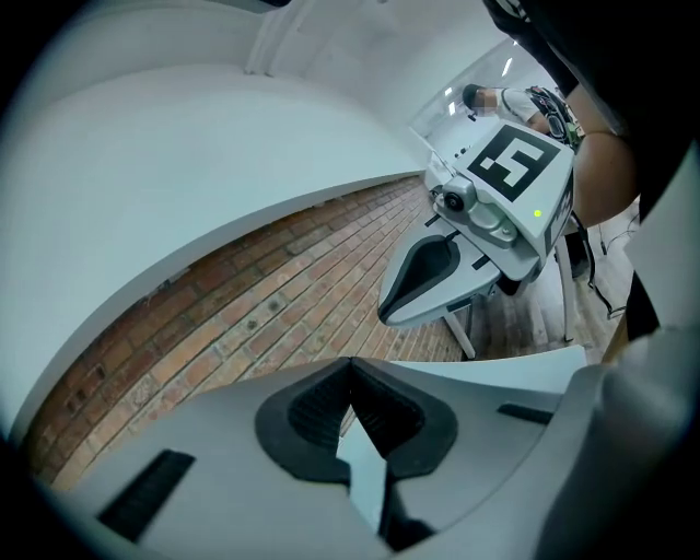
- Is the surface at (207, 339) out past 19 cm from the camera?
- yes
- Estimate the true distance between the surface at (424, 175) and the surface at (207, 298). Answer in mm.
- 2727 mm
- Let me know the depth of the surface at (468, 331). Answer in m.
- 1.248 m
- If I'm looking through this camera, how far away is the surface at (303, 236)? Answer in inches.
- 25.3 in
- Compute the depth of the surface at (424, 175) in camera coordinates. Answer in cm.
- 204.4 cm
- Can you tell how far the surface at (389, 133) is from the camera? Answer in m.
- 1.651 m
